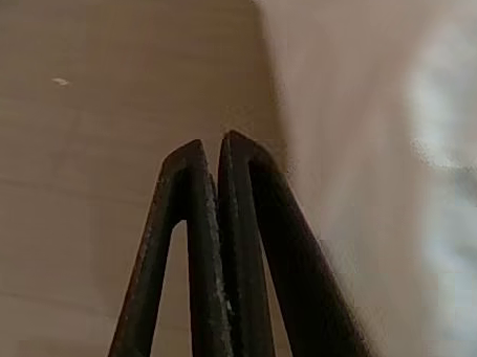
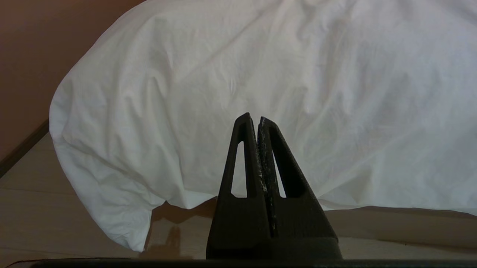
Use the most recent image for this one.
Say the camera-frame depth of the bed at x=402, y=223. 63 centimetres, roughly.
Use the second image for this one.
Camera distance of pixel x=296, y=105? Around 33 centimetres.
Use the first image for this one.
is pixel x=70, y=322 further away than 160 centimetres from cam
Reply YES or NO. NO
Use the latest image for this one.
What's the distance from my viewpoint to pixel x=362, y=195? Pixel x=362, y=195 sits about 39 centimetres away.
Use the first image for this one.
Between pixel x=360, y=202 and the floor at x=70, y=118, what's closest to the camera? Should be pixel x=360, y=202.
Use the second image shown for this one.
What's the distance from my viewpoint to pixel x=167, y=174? Looks like 39 centimetres.
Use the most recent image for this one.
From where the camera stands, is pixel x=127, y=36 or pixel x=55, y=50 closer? Pixel x=127, y=36 is nearer the lens.
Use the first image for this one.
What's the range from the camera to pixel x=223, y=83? Maybe 121 centimetres.
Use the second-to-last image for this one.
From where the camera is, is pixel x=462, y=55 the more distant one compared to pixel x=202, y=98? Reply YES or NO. NO
